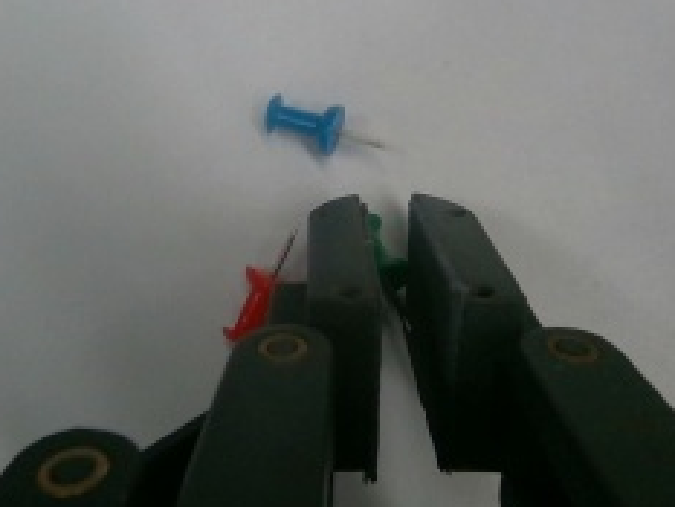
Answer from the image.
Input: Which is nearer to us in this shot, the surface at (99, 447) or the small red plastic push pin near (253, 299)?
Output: the surface at (99, 447)
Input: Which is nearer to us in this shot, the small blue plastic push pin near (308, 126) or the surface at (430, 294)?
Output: the surface at (430, 294)
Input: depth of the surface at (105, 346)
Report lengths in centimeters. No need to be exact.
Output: about 11 centimeters
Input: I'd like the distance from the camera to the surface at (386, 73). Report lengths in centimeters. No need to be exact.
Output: about 11 centimeters
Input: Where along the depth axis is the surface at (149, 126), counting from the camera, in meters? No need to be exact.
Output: about 0.11 meters
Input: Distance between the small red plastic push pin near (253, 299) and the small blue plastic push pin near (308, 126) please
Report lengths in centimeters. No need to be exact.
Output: about 3 centimeters
